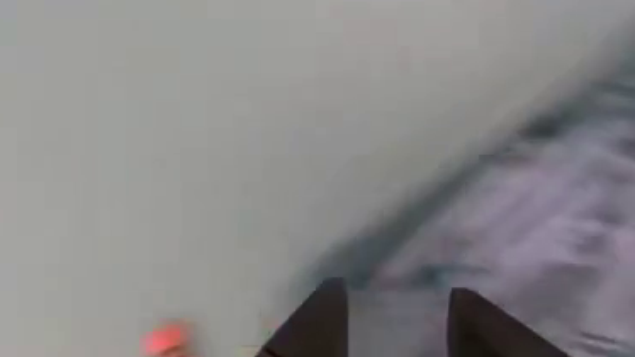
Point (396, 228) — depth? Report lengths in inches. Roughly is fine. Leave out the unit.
6
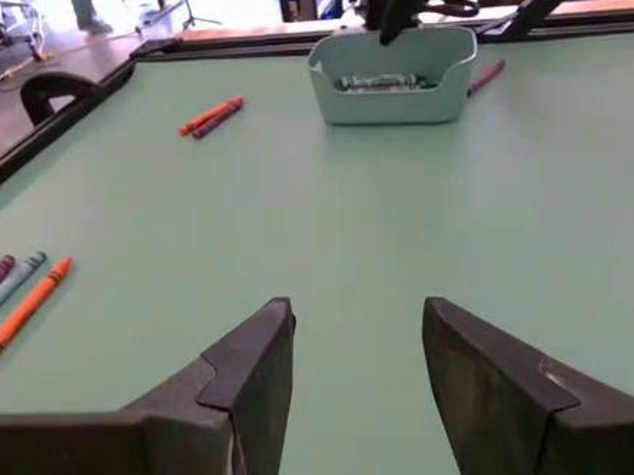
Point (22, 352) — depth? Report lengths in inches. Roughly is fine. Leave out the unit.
11
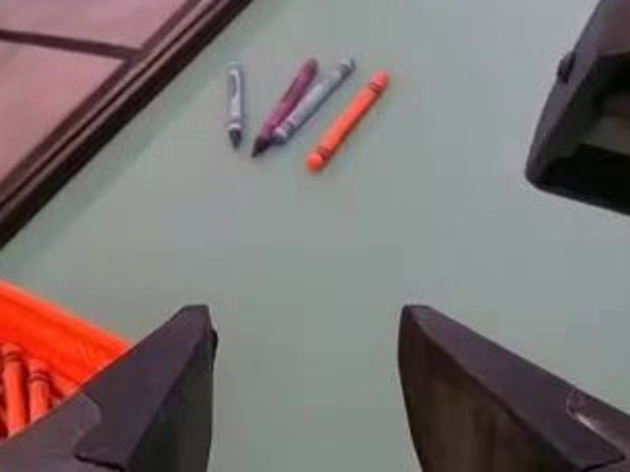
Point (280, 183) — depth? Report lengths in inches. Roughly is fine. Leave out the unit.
14
